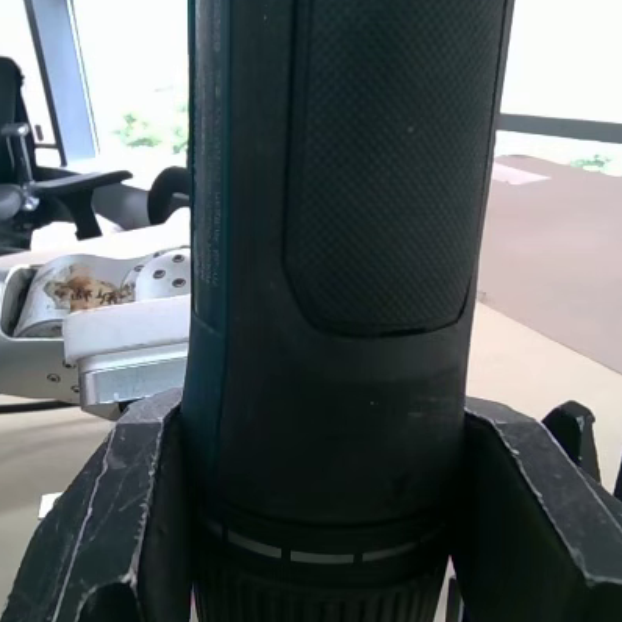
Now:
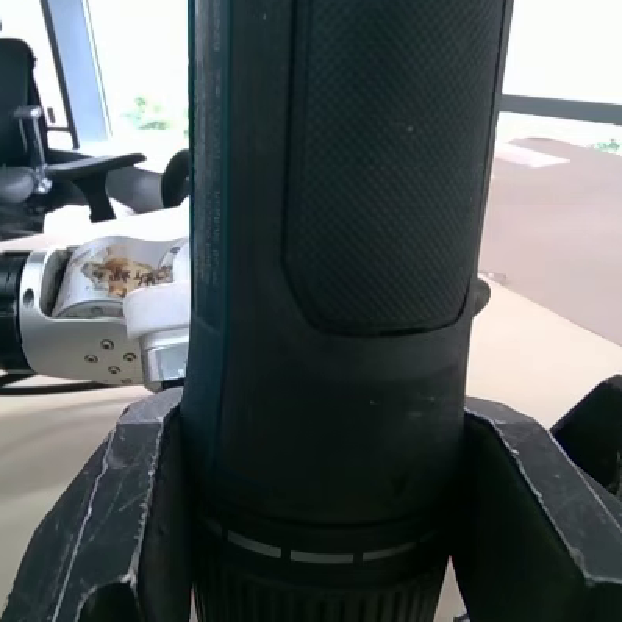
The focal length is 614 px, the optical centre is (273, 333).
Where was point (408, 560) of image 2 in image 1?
on the gripper
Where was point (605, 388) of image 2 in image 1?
[558, 414]
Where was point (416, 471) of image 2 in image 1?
on the gripper
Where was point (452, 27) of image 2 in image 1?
on the gripper
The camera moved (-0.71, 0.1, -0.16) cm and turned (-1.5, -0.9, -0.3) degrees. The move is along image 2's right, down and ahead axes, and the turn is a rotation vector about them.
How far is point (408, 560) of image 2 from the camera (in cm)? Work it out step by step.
In image 1: it moves with the camera, so can't triangulate
Depth: about 7.9 cm
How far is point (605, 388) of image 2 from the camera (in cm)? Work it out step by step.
In image 1: (558, 414)
Lens distortion: small
Without the rotation = (558, 414) rotated by (1.5, 0.9, 0.3) degrees = (568, 400)
Shift in x = 568 - 605 = -37 px
Pixels from centre = 568 - 273 = 295 px
Depth = (focal length * move right - pixels from centre * move ahead) / shift = (614 * (-0.71) - 295 * (-0.16)) / (-37) = (-435.94 - (-47.2)) / (-37) = -388.74 / (-37) = 10.5 cm
